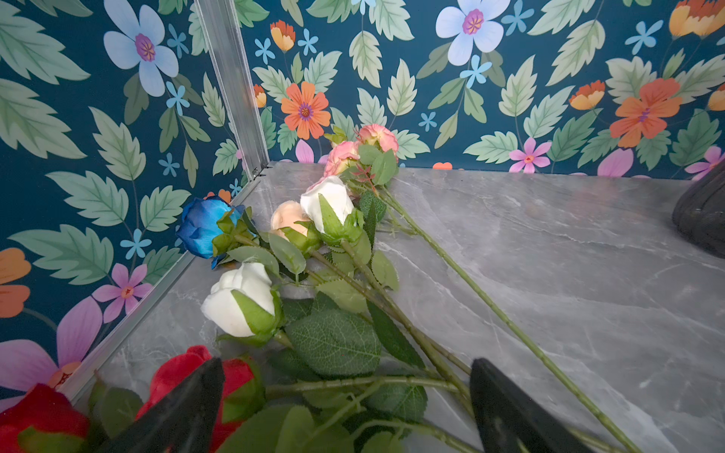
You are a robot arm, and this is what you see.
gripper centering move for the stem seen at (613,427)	Right: 160 millimeters, down: 82 millimeters
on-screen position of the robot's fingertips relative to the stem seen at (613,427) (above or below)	Above
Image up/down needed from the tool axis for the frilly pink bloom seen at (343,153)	Up
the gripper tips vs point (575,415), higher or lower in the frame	Higher
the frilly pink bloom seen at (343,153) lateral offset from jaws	Left: 9 millimeters
